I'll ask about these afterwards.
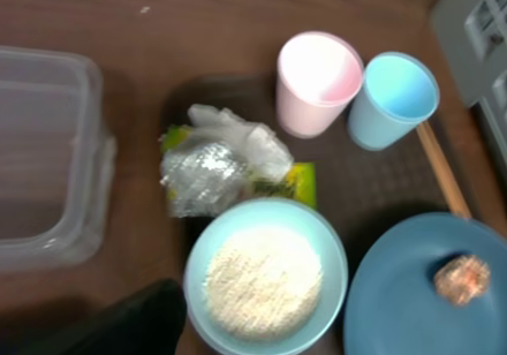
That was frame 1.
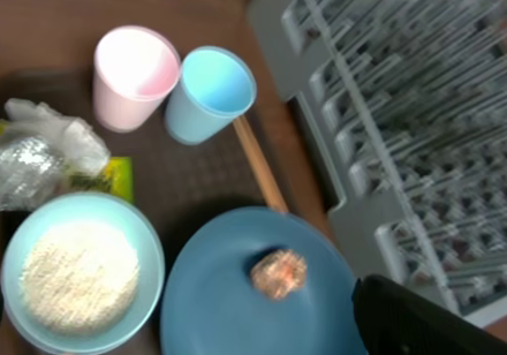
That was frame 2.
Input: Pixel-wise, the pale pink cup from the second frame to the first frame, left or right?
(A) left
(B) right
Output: (B)
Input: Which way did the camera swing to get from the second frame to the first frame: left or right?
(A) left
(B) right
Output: (A)
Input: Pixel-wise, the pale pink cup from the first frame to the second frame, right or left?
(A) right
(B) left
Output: (B)
